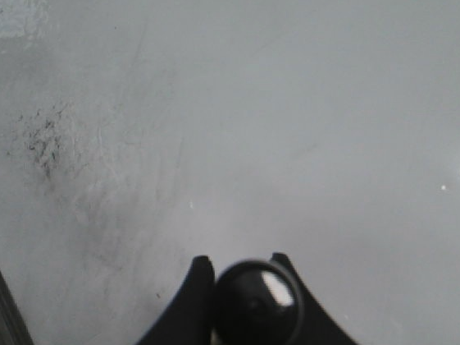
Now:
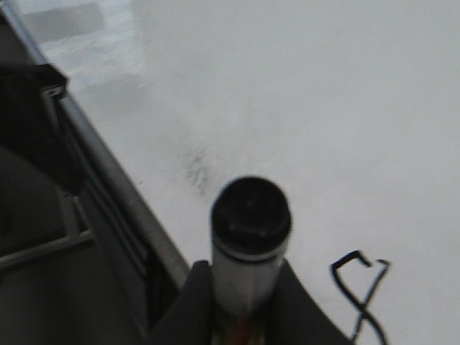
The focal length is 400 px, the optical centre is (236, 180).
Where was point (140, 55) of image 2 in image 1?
out of view
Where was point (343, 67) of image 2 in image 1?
[268, 17]
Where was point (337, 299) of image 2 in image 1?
hidden
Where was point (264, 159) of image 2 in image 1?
[147, 134]
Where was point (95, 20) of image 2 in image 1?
out of view
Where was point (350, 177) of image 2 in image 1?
[266, 171]
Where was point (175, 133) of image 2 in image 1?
[21, 83]
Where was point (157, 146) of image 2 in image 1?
out of view
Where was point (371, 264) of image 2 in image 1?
hidden
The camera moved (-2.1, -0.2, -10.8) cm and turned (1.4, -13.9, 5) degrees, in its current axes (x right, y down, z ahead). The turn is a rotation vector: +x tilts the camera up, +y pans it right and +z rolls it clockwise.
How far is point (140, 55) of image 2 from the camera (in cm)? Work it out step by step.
Same point in image 1: out of view, so can't triangulate
Depth ≈ 51.6 cm
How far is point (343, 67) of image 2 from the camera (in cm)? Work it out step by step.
Same point in image 1: (268, 17)
Lens distortion: small
Without the rotation = (268, 17) rotated by (-1.4, 13.9, -5) degrees = (354, 15)
Parallax in y = 15 − 67 = -52 px
Pixels from centre = 15 − 180 = -165 px
Depth = (focal length × move down − pixels from centre × move ahead) / parallax = (400 × (-0.2) − (-165) × (-10.8)) / (-52) = (-80 − 1782) / (-52) = -1862 / (-52) = 35.8 cm
